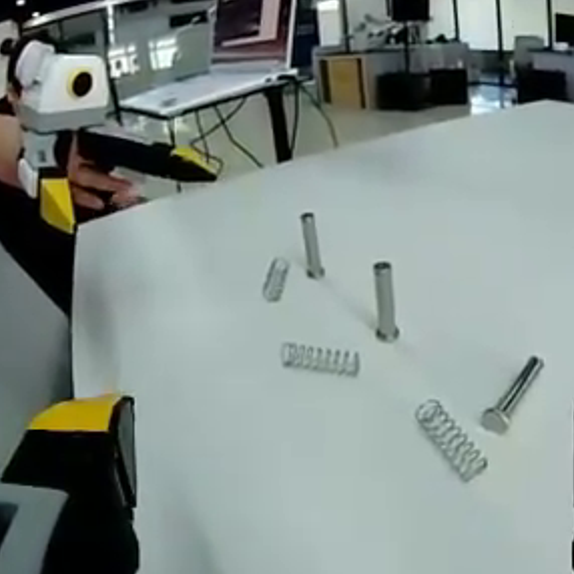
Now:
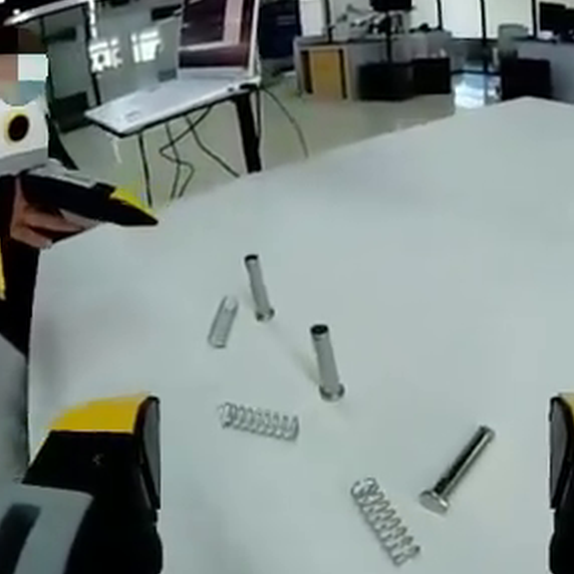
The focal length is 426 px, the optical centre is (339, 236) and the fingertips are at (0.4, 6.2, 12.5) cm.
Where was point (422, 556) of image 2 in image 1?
[488, 473]
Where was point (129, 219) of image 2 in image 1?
[188, 175]
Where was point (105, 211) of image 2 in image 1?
[164, 167]
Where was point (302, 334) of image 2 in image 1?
[356, 283]
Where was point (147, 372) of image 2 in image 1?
[202, 322]
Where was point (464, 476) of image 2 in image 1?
[522, 397]
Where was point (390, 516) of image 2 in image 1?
[456, 434]
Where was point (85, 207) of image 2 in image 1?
[143, 164]
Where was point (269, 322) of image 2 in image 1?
[321, 279]
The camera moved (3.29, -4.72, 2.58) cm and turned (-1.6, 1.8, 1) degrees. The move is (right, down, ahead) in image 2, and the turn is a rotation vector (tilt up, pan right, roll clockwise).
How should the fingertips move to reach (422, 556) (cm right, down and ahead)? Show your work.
Same point in image 1: (488, 473)
Lens distortion: too large to triangulate
Estimated depth ≈ 16.7 cm
Right of the camera ≈ 4.2 cm
Down from the camera ≈ 16.2 cm
From the fingertips = (right, down, depth) − fingertips = (4.2, 16.2, 16.7) − (0.4, 6.2, 12.5) = (3.8, 10.0, 4.2) cm
Would the fingertips close on that exact spot? no
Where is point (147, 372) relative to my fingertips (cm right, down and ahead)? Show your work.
Same point in image 1: (202, 322)
Lens distortion: too large to triangulate
Estimated depth ≈ 31.8 cm
Right of the camera ≈ -16.1 cm
Down from the camera ≈ 11.4 cm
From the fingertips = (right, down, depth) − fingertips = (-16.1, 11.4, 31.8) − (0.4, 6.2, 12.5) = (-16.5, 5.2, 19.3) cm
Would the fingertips close on that exact spot? no
